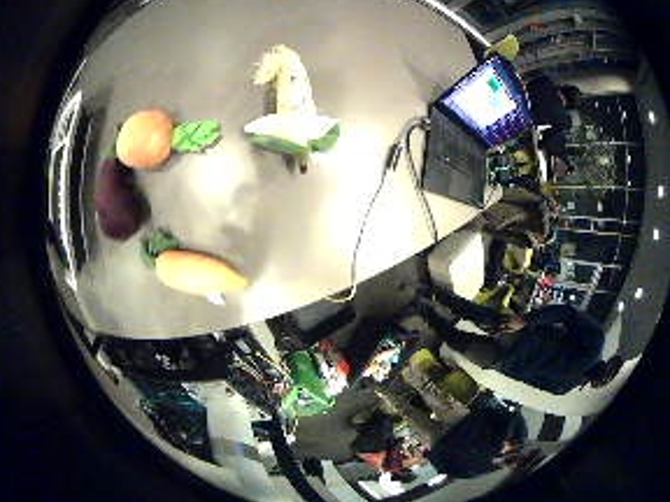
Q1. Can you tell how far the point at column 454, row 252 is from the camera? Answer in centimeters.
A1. about 115.8cm

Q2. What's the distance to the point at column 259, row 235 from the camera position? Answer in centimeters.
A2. about 29.4cm

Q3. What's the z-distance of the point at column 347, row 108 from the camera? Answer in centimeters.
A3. about 26.9cm

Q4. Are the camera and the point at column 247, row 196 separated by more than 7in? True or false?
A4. true

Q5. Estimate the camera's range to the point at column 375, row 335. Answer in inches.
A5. about 45.8in

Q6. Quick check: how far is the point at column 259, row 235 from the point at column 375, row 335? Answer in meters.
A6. about 1.134m

